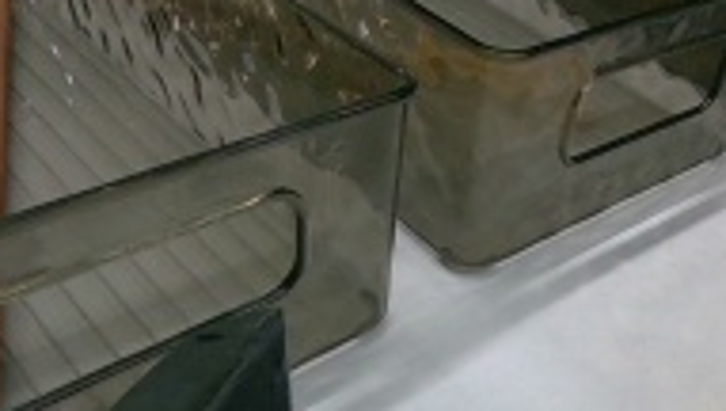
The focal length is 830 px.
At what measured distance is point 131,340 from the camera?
23.0 centimetres

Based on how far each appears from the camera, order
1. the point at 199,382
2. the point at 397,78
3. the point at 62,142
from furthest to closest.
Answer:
the point at 62,142 > the point at 397,78 > the point at 199,382

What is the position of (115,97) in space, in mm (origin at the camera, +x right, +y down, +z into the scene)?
(-88, -39, 331)

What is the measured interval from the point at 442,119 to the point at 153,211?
98 millimetres

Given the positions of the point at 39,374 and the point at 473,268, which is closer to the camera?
the point at 39,374

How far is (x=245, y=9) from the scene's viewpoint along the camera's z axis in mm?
251

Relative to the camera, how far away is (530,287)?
25.7cm

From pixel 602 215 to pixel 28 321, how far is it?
7.25 inches

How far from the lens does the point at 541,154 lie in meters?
0.246

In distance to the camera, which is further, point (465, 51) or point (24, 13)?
point (24, 13)

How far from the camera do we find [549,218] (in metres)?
0.268

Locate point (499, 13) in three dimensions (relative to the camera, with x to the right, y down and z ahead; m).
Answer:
(0.070, -0.096, 0.421)

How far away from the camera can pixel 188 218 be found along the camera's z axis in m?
0.174

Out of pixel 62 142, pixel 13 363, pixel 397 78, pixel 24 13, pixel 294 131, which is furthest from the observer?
pixel 24 13

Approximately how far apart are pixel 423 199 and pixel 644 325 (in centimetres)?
8.0

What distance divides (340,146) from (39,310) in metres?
0.102

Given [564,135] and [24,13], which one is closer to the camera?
[564,135]

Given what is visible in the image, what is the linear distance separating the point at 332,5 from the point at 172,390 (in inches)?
7.90

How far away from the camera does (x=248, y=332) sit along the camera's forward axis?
0.093 m

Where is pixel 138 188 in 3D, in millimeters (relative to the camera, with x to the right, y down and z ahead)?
(-40, -3, 162)

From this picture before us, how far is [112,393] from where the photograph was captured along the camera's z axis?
185 millimetres

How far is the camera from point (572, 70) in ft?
0.758

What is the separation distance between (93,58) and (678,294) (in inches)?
9.50
